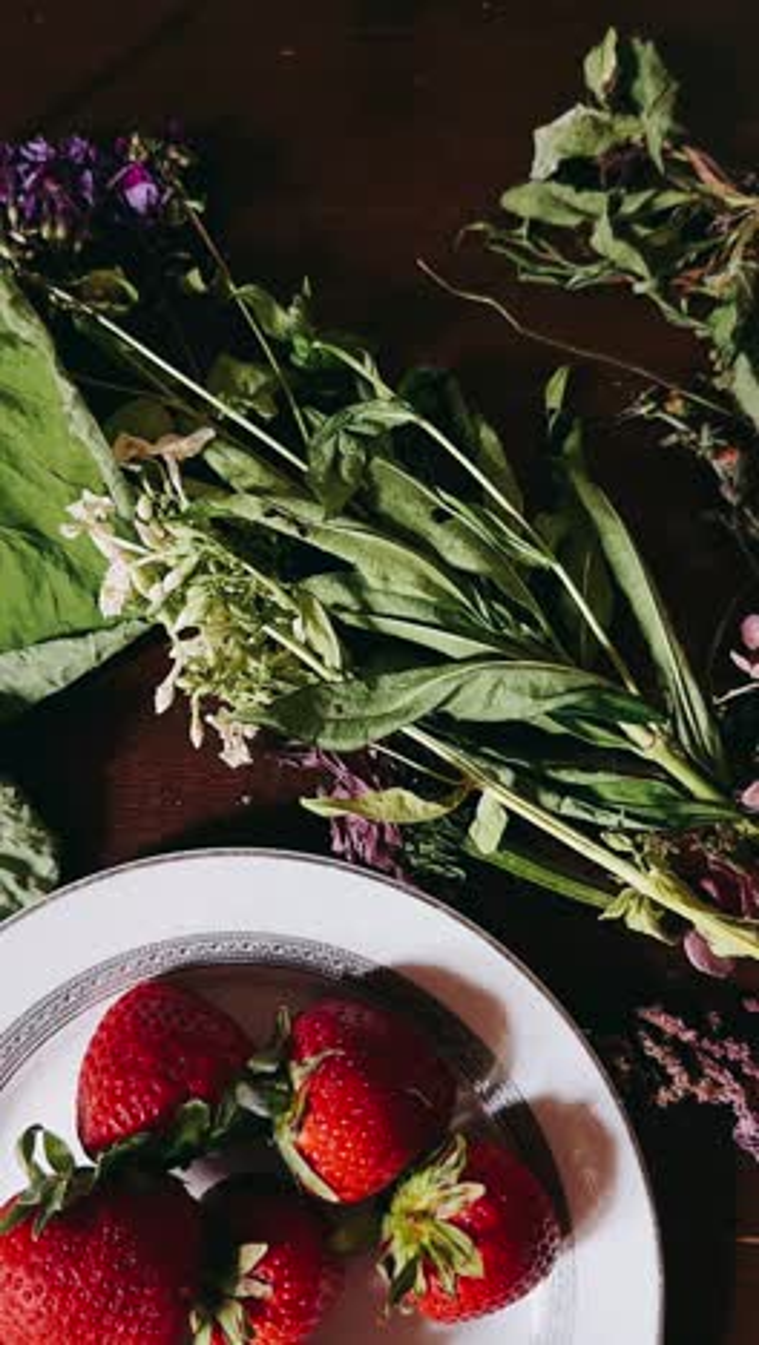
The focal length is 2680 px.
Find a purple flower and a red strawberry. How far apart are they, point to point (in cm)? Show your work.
Purple flower: pixel (352, 826), depth ≈ 55.1 cm
Red strawberry: pixel (360, 1099), depth ≈ 52.4 cm
Gap across the image ≈ 5.2 cm
Depth gap = 55.1 - 52.4 = 2.7 cm
Total distance = √(gap across the image² + depth gap²) = √(5.2² + 2.7²) = 5.9 cm
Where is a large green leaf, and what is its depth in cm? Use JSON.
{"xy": [444, 696], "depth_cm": 51.8}
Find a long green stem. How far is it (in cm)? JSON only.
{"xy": [507, 510], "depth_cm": 53.8}
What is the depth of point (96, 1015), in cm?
55.7
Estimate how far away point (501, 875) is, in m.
0.56
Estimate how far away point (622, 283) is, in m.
0.58
